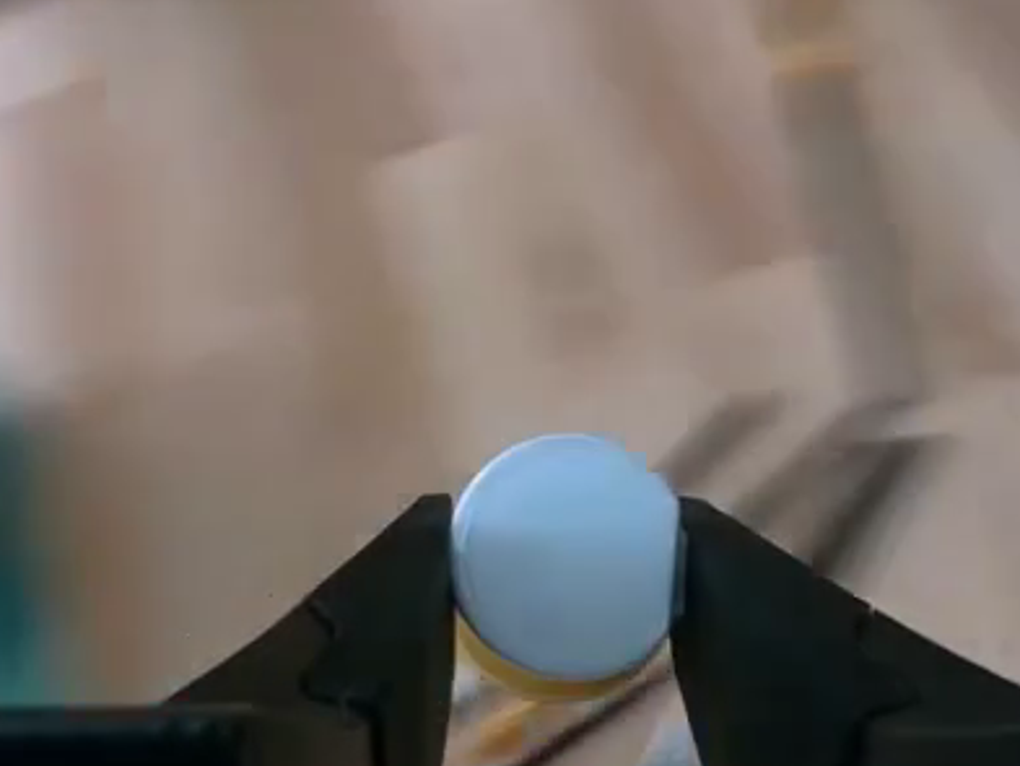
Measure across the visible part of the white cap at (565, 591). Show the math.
Actual size ≈ 2.8 cm
Opposite edges: (565, 434), (565, 679)
Apparent size = 679 − 434 = 245 px
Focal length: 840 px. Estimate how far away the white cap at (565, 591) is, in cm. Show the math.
Depth = focal length × actual size / apparent size = 840 × 2.8 / 245 = 9.6 cm
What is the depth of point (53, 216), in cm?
38.1
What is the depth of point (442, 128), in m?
0.35
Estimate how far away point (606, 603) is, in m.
0.10
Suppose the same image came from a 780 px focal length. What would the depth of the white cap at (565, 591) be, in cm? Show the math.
Depth = focal length × actual size / apparent size = 780 × 2.8 / 245 = 8.9 cm
